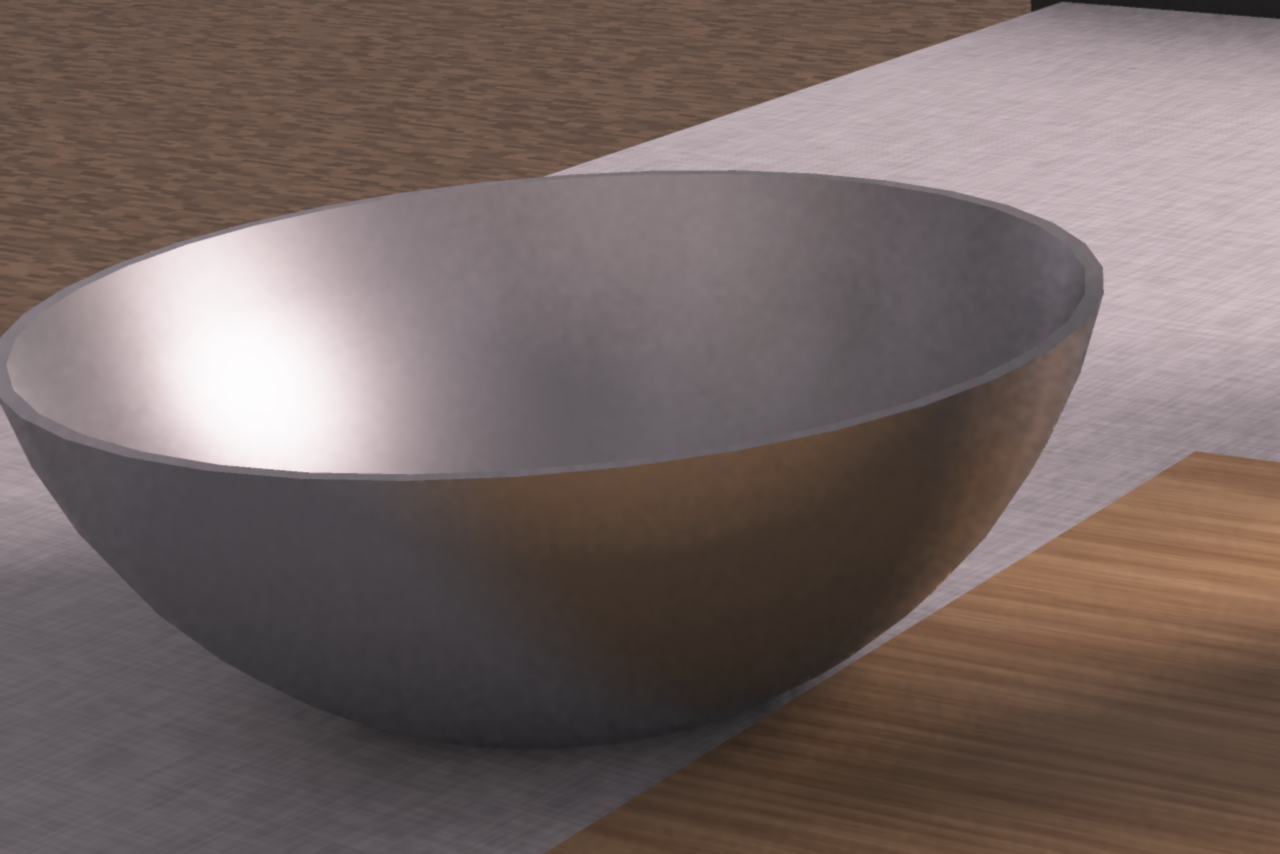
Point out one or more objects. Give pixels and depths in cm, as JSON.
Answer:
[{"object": "bowl", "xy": [547, 379], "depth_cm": 69.7}]

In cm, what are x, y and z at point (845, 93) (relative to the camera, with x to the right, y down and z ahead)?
(5.9, -9.5, 105.4)

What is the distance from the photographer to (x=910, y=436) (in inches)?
21.60

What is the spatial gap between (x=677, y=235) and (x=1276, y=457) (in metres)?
0.124

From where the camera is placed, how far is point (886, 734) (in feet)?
1.942

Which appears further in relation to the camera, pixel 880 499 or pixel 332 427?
pixel 332 427

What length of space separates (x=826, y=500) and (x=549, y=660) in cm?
4.9

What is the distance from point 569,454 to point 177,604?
0.130 m

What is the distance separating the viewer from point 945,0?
4834mm

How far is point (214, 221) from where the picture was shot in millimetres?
3965

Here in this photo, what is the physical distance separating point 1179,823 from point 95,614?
222 mm

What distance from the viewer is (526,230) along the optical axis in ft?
2.304

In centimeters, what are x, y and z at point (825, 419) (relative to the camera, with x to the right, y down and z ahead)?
(3.4, -0.1, 67.6)

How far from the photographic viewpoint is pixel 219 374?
0.673 metres

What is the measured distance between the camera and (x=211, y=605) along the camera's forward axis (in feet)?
1.861

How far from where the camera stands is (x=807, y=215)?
689 millimetres

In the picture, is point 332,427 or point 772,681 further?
point 332,427

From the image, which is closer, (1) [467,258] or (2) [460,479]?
(2) [460,479]
